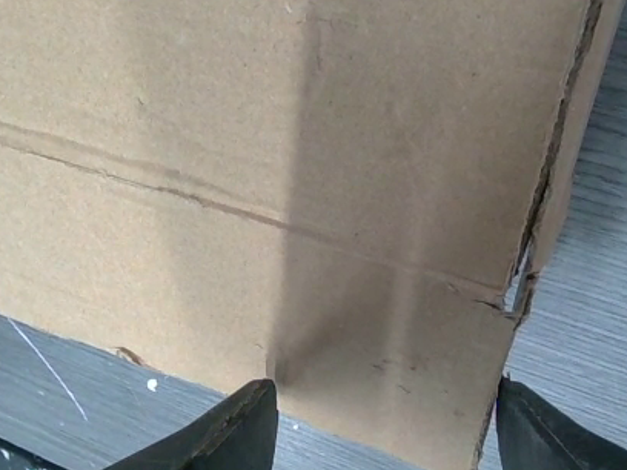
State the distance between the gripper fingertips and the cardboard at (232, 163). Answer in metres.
0.063
